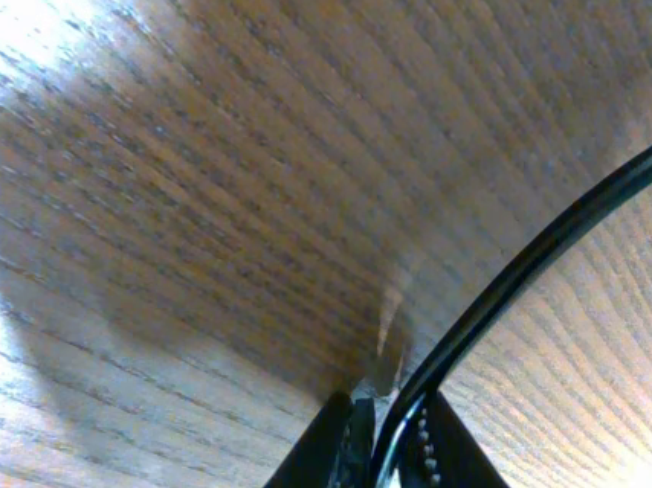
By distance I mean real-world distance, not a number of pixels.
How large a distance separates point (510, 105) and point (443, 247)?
24 mm

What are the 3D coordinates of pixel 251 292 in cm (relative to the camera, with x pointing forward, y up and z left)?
(7.5, -0.7, 1.1)

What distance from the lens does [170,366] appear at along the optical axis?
7.9cm

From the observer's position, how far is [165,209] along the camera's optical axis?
2.56 inches

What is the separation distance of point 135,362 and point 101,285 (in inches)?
0.57

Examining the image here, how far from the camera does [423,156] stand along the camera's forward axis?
7.0 cm

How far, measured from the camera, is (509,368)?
0.10 m

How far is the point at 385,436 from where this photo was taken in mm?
86

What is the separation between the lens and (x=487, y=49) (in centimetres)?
6.3

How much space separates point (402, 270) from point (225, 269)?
0.03m

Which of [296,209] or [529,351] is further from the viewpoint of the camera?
[529,351]

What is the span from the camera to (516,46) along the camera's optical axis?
6.4 centimetres

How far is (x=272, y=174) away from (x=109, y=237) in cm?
2.2

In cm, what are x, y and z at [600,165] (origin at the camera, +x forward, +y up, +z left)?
(7.9, 1.3, -4.6)

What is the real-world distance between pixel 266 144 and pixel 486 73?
0.03 meters

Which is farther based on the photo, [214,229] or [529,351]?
[529,351]

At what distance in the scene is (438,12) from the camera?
0.06 metres

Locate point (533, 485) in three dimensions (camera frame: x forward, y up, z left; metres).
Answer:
(0.134, -0.069, -0.059)

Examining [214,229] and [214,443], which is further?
[214,443]

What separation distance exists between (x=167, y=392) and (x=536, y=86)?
7.3 cm

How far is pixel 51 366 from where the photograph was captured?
0.07 metres
